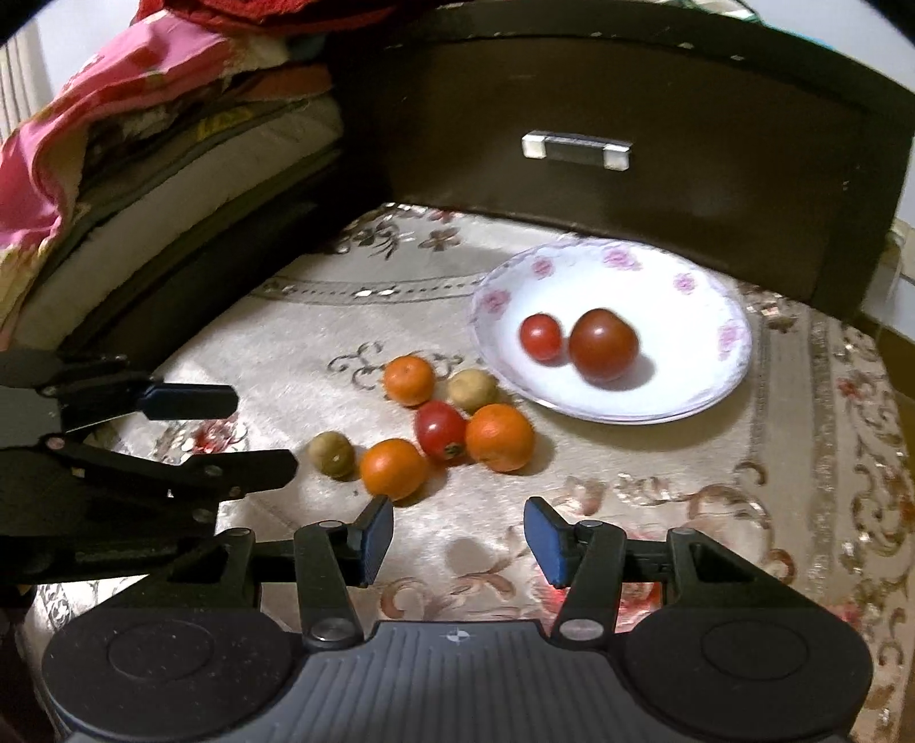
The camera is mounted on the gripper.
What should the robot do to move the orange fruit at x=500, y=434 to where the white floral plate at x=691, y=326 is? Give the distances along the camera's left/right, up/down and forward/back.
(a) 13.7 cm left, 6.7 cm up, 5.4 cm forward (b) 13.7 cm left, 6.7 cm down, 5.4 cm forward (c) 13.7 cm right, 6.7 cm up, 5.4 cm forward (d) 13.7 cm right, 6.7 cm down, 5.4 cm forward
(c)

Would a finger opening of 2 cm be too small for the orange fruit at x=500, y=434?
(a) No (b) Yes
(b)

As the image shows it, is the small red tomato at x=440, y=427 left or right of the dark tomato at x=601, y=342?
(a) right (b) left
(b)

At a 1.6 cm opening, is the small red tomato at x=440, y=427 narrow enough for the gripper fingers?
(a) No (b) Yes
(a)

